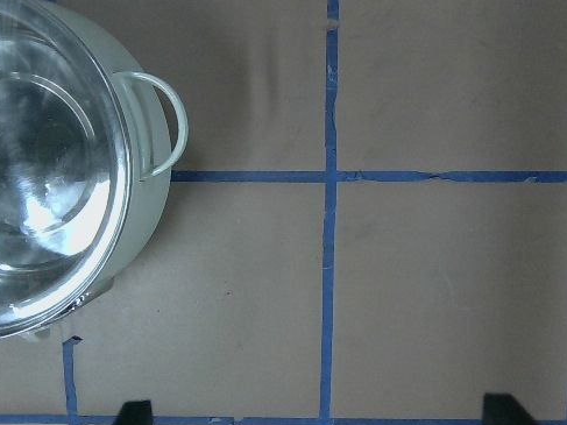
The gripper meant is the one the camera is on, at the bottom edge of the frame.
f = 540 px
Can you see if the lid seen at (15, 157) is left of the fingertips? Yep
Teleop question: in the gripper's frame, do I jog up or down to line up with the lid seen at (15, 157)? Up
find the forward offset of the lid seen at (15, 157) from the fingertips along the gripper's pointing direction 29.8 centimetres
